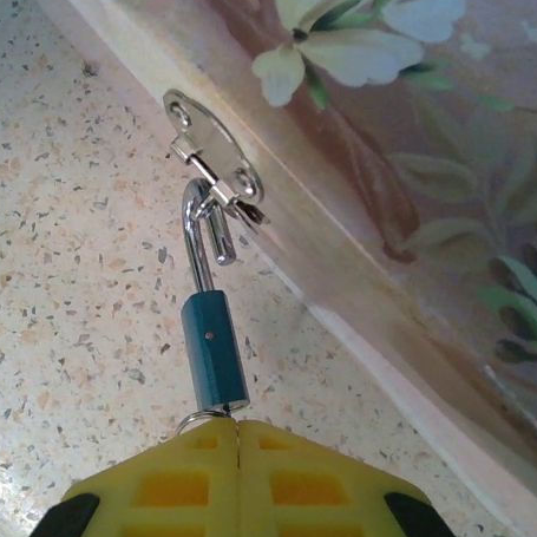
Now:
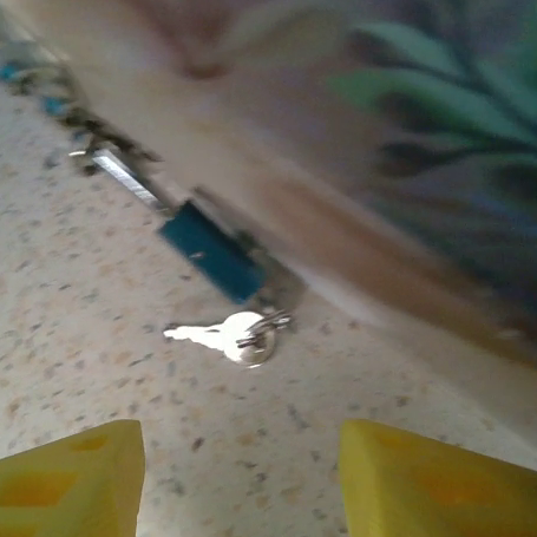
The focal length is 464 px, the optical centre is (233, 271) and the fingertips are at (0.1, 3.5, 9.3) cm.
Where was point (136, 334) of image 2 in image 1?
[134, 249]
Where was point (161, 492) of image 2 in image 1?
[124, 377]
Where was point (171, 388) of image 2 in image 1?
[154, 299]
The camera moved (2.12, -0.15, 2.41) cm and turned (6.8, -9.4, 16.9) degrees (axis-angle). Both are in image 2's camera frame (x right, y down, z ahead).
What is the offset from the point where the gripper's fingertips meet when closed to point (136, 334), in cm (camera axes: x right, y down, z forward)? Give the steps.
Same point in image 1: (134, 249)
Lens distortion: small
Corrected for the turn = (134, 249) rotated by (-6.8, 9.4, -16.9) degrees = (216, 322)
Shift in x = 216 − 136 = 80 px
Pixels from centre = 216 − 233 = -17 px
Depth = (focal length × move right − pixels from centre × move ahead) / shift = (464 × 2.12 − (-17) × 2.41) / 80 = (983.68 − (-40.97)) / 80 = 1024.65 / 80 = 12.8 cm
Right of the camera = (x − centre x) × depth / focal length = (136 − 233) × 12.8 / 464 = -2.7 cm
Down from the camera = (y − centre y) × depth / focal length = (334 − 271) × 12.8 / 464 = 1.7 cm
Offset = (right, down, depth) − fingertips = (-2.7, 1.7, 12.8) − (0.1, 3.5, 9.3) = (-2.8, -1.8, 3.5) cm
If I closed now, would that point be between the fingertips? no
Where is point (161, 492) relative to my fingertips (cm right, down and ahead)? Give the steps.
Same point in image 1: (124, 377)
Lens distortion: small
Corrected for the turn = (124, 377) rotated by (-6.8, 9.4, -16.9) degrees = (242, 450)
Shift in x = 242 − 161 = 81 px
Pixels from centre = 242 − 233 = 9 px
Depth = (focal length × move right − pixels from centre × move ahead) / shift = (464 × 2.12 − 9 × 2.41) / 81 = (983.68 − 21.69) / 81 = 961.99 / 81 = 11.9 cm
Right of the camera = (x − centre x) × depth / focal length = (161 − 233) × 11.9 / 464 = -1.8 cm
Down from the camera = (y − centre y) × depth / focal length = (492 − 271) × 11.9 / 464 = 5.7 cm
Offset = (right, down, depth) − fingertips = (-1.8, 5.7, 11.9) − (0.1, 3.5, 9.3) = (-1.9, 2.2, 2.6) cm
If I closed now, would that point be between the fingertips? no
